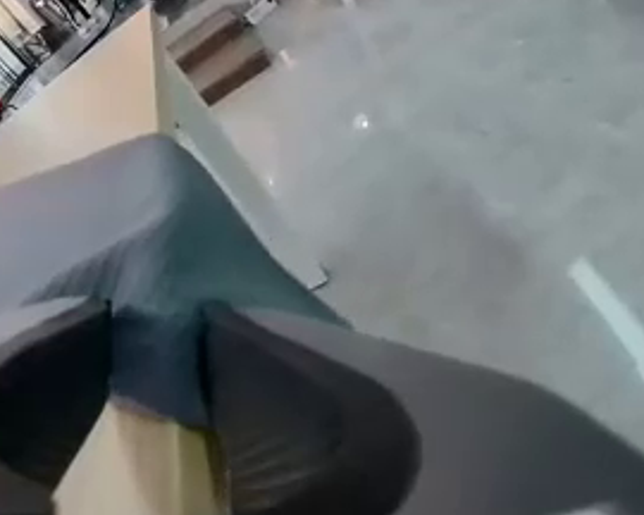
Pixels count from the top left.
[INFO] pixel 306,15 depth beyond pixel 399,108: 47 cm
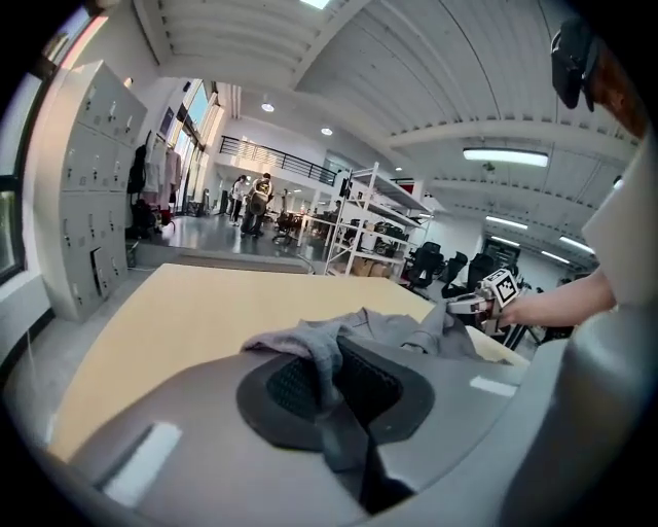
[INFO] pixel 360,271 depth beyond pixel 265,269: 49 cm
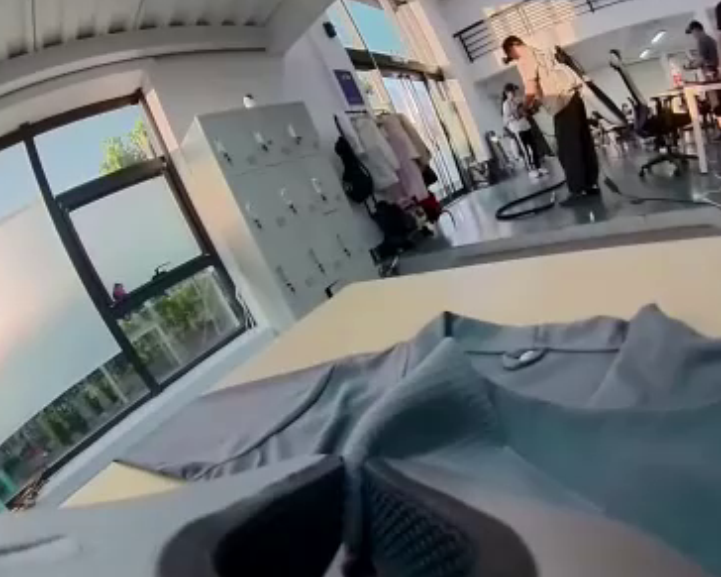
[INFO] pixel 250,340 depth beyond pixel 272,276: 29 cm
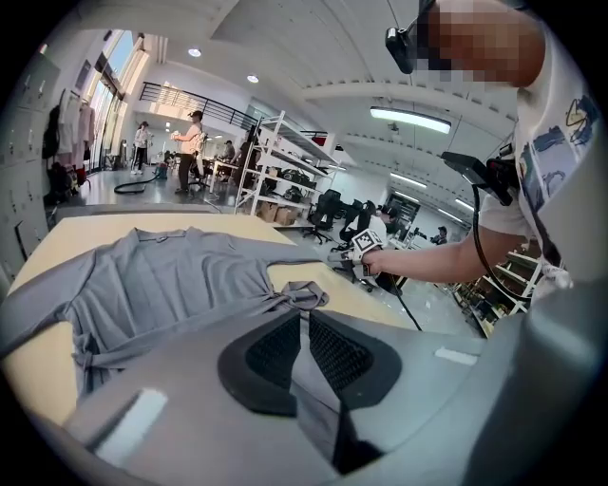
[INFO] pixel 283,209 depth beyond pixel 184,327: 250 cm
